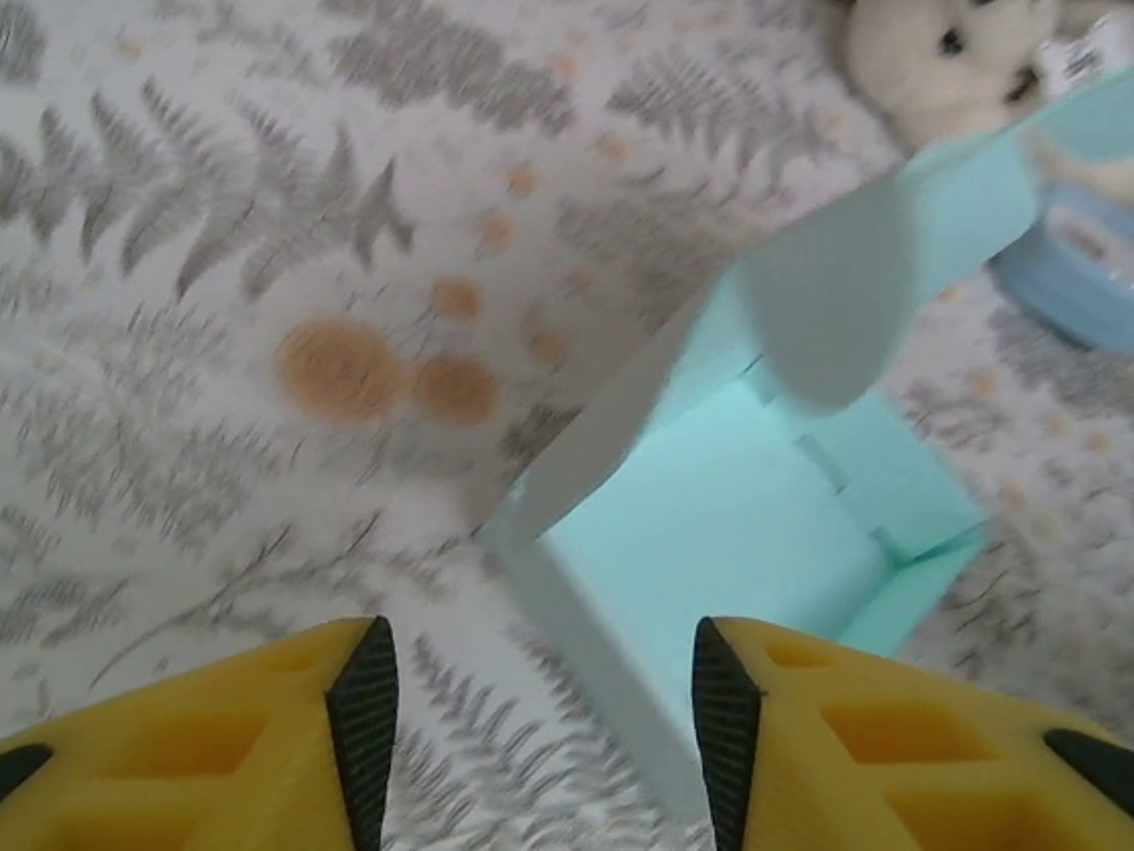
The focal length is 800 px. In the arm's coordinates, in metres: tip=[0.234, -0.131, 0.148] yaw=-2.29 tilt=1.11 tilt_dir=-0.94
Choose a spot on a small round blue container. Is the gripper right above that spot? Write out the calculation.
Small round blue container: pixel (1045, 271)
Spot straight below the gripper: (329, 793)
Error right in the picture ≈ 0.350 m
Error up in the picture ≈ 0.262 m
Picture right, in the arm's axes = (cos(yaw), sin(yaw)) = (cos(-2.29), sin(-2.29)) = (-0.659, -0.752)
Picture up, in the arm's axes = (-sin(yaw), cos(yaw)) = (0.752, -0.659)
Move = error right × picture right + error up × picture up = 0.350 × (-0.659, -0.752) + 0.262 × (0.752, -0.659) = (-0.034, -0.436) m
Target = tip + move = (0.234, -0.131) + (-0.034, -0.436) = (0.200, -0.567) m
Distance to move = √((-0.034)² + (-0.436)²) = 0.437 m
Lined up (within 0.02 m)? 0.437 ≥ 0.02, so no
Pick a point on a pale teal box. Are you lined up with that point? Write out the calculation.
Pale teal box: pixel (738, 479)
Spot straight below the gripper: (329, 793)
Error right in the picture ≈ 0.141 m
Error up in the picture ≈ 0.113 m
Picture right, in the arm's axes = (cos(yaw), sin(yaw)) = (cos(-2.29), sin(-2.29)) = (-0.659, -0.752)
Picture up, in the arm's axes = (-sin(yaw), cos(yaw)) = (0.752, -0.659)
Move = error right × picture right + error up × picture up = 0.141 × (-0.659, -0.752) + 0.113 × (0.752, -0.659) = (-0.008, -0.180) m
Target = tip + move = (0.234, -0.131) + (-0.008, -0.180) = (0.226, -0.311) m
Distance to move = √((-0.008)² + (-0.180)²) = 0.180 m
Lined up (within 0.02 m)? 0.180 ≥ 0.02, so no
